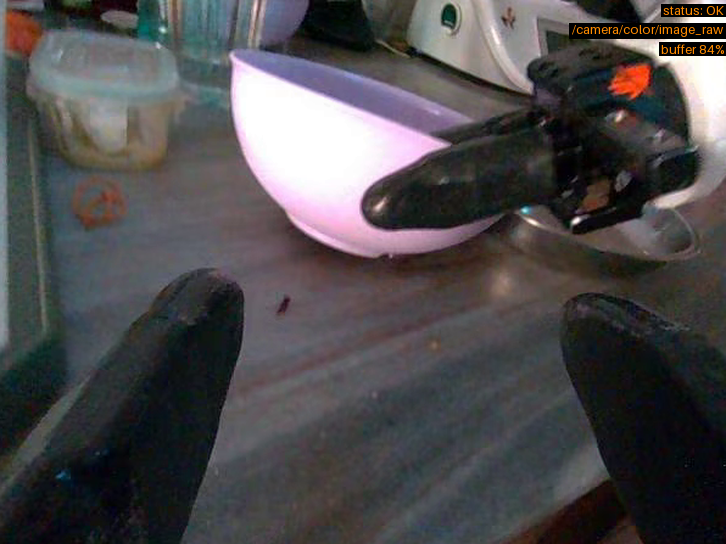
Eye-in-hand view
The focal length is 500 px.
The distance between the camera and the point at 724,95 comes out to 5.7 inches.
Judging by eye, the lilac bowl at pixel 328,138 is 6.9 inches from the camera.
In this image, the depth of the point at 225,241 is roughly 9.0 inches.
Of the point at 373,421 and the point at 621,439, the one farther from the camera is the point at 373,421.
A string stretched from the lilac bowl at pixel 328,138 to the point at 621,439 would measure 5.3 inches.
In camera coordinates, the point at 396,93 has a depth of 11.3 inches.
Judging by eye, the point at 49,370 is 5.4 inches from the camera.
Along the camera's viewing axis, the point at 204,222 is 9.3 inches out.
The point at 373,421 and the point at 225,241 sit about 4.4 inches from each other.
